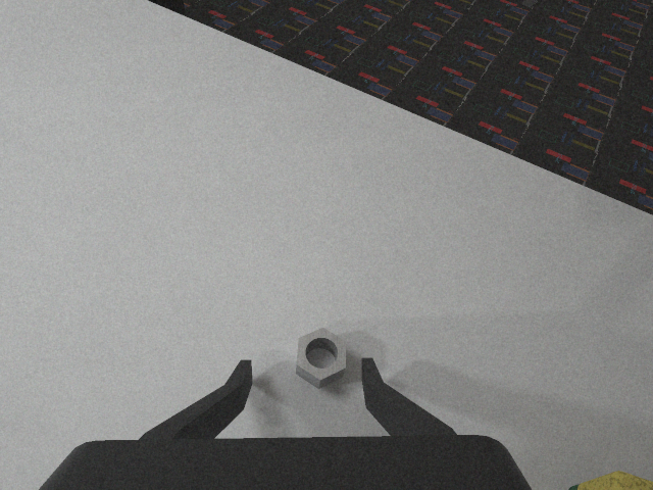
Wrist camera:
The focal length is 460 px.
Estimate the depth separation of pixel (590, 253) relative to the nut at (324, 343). Around 4.7 cm
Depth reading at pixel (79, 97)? Around 27.8 cm
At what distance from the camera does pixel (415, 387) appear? Around 18.5 cm
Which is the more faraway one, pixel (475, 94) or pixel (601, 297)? Pixel (475, 94)
